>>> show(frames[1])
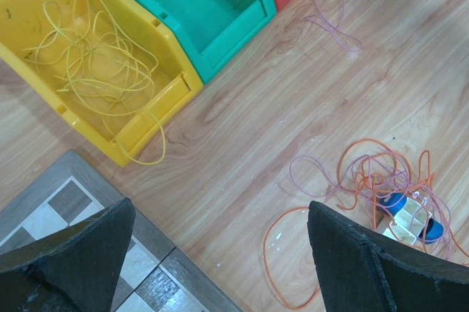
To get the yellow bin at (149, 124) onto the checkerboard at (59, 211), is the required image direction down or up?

down

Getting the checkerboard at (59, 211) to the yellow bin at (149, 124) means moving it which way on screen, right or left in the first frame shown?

right

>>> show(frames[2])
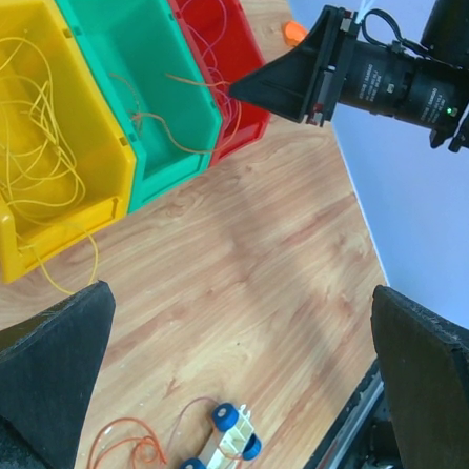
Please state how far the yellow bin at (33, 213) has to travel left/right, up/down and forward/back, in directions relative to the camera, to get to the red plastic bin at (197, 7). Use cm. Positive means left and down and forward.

-12.2, -23.2, +12.4

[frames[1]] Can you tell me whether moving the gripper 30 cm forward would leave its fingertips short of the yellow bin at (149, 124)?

no

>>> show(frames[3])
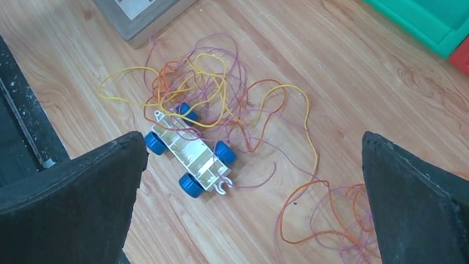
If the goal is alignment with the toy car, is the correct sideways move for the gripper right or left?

left

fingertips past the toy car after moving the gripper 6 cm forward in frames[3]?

no

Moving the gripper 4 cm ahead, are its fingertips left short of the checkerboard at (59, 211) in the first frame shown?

yes

